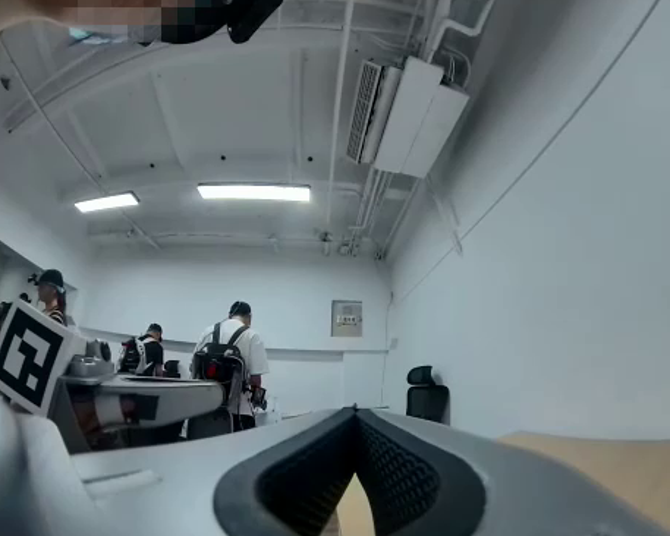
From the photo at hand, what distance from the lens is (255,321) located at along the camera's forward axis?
2.965 m

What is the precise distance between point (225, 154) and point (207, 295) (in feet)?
6.352

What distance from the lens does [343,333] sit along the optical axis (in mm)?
2953

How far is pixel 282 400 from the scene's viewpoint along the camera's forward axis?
8.425 ft

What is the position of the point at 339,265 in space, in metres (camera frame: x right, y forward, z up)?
(0.065, 3.369, 0.036)

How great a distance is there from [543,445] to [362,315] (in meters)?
2.636

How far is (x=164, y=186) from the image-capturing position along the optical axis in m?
2.485

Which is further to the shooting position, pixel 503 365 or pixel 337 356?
pixel 337 356

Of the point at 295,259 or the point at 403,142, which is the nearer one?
the point at 403,142

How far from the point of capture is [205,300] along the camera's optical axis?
303.9 cm

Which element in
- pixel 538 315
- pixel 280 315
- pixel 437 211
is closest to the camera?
pixel 538 315

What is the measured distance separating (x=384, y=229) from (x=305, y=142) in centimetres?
152.4

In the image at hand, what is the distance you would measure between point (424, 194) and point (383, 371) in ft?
7.566

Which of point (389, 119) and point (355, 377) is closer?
point (389, 119)

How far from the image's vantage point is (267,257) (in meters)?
3.369

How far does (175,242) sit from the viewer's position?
3335 mm

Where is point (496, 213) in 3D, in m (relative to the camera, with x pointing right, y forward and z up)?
(1.013, 1.201, 0.384)

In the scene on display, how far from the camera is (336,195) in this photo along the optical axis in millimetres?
2697

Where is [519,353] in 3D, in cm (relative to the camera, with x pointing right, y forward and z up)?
(97.3, 87.3, -42.7)

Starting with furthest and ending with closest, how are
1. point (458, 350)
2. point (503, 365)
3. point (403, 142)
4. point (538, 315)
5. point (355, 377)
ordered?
point (355, 377), point (403, 142), point (458, 350), point (503, 365), point (538, 315)

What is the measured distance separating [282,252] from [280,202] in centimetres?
81.3

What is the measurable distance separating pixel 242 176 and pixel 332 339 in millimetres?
2383

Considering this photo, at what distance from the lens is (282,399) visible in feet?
8.455
